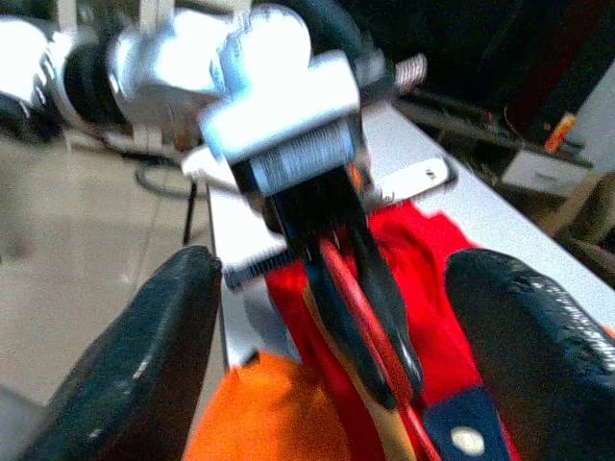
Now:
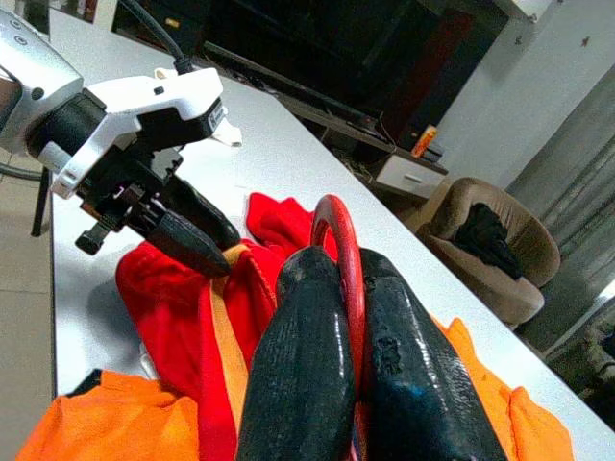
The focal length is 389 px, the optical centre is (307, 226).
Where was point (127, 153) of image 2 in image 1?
hidden
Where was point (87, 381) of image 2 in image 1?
[251, 360]
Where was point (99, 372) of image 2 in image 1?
[258, 354]
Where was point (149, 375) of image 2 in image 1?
[295, 356]
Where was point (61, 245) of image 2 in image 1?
[221, 248]
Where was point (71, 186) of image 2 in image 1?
moved
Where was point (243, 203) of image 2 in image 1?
hidden
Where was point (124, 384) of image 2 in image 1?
[277, 361]
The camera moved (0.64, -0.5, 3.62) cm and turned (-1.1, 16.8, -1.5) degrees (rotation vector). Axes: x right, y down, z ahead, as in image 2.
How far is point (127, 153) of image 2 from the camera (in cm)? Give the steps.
In image 1: hidden, so can't triangulate
Depth ≈ 23.2 cm
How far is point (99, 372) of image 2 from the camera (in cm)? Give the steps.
In image 1: (258, 354)
Lens distortion: small
Corrected for the turn = (258, 354) rotated by (1.1, -16.8, 1.5) degrees = (131, 353)
Disparity in x = 131 − 99 = 32 px
Pixels from centre = 131 − 307 = -176 px
Depth = (focal length × move right − pixels from centre × move ahead) ÷ disparity = (389 × 0.64 − (-176) × 3.62) ÷ 32 = (248.96 − (-637.12)) ÷ 32 = 886.08 ÷ 32 = 27.7 cm
